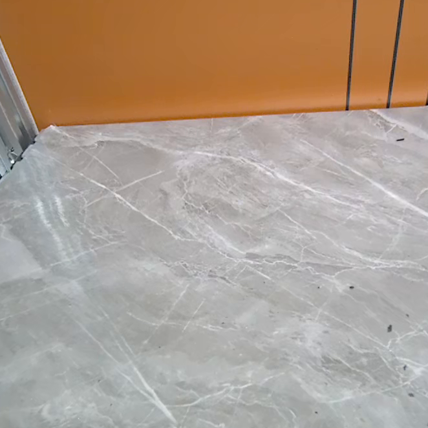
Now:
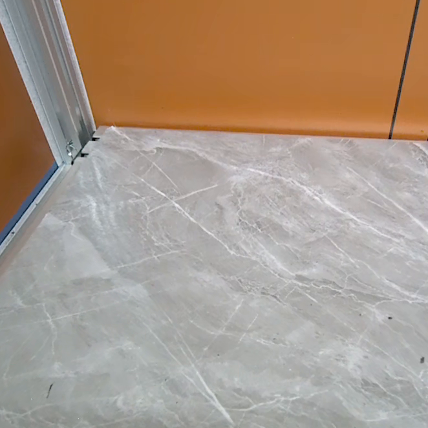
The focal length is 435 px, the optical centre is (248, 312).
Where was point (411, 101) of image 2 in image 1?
[364, 69]
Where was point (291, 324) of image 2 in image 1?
[242, 306]
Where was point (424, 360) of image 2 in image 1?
[392, 328]
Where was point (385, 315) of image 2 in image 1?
[346, 285]
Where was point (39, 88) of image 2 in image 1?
out of view
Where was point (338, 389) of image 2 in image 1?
[295, 370]
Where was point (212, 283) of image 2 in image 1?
[154, 272]
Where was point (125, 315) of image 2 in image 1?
[57, 316]
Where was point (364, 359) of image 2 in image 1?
[324, 335]
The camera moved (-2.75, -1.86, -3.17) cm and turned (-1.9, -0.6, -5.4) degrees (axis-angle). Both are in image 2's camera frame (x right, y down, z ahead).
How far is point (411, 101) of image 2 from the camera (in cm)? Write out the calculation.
Same point in image 1: (364, 69)
Lens distortion: small, but non-square pixels can throw off triangulation
Depth ≈ 41.6 cm
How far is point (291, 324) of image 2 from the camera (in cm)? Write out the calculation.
Same point in image 1: (242, 306)
Lens distortion: small
With the camera's turn undone = (242, 306) rotated by (1.9, 0.6, 5.4) degrees = (248, 291)
Disparity in x = 248 - 291 = -43 px
Pixels from centre = 248 - 248 = 0 px
Depth = (focal length × move right - pixels from centre × move ahead) / disparity = (435 × (-2.75) - 0 × (-3.17)) / (-43) = (-1196.25 - 0) / (-43) = -1196.25 / (-43) = 27.8 cm
